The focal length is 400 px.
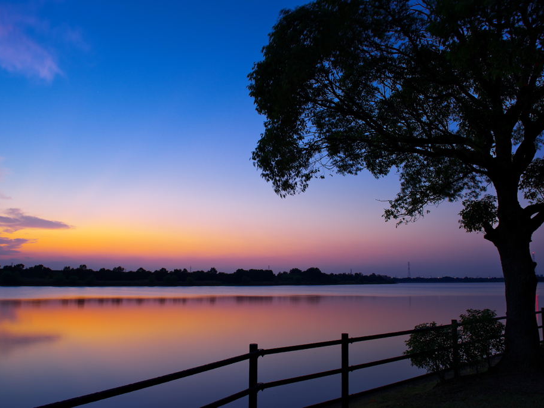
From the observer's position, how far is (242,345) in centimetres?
2316

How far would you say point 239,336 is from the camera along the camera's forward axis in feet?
84.7

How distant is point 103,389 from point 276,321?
791 inches

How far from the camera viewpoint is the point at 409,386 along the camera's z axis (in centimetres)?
796

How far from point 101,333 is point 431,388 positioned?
2459 centimetres

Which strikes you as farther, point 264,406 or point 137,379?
point 137,379

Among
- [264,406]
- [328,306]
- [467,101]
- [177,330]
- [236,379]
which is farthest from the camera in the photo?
[328,306]

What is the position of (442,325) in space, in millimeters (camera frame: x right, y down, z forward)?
(3440, 2461, 7907)

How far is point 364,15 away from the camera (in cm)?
807

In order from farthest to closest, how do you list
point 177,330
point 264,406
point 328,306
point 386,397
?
point 328,306 → point 177,330 → point 264,406 → point 386,397

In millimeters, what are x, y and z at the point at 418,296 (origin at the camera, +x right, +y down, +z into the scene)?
(28783, 18197, 77068)

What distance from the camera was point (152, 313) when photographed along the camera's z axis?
3905cm

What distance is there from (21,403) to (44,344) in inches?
429

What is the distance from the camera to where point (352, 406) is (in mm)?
6914

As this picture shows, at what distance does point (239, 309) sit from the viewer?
44520 millimetres

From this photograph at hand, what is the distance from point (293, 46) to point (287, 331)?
75.6 ft

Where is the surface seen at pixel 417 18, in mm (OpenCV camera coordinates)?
(3010, -3821, 8094)

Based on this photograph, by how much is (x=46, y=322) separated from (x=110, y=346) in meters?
13.4

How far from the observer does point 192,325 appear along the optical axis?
30470mm

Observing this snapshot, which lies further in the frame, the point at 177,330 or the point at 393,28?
the point at 177,330

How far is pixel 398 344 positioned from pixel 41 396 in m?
16.6

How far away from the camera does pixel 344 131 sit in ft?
31.6

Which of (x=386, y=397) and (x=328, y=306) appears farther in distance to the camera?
(x=328, y=306)
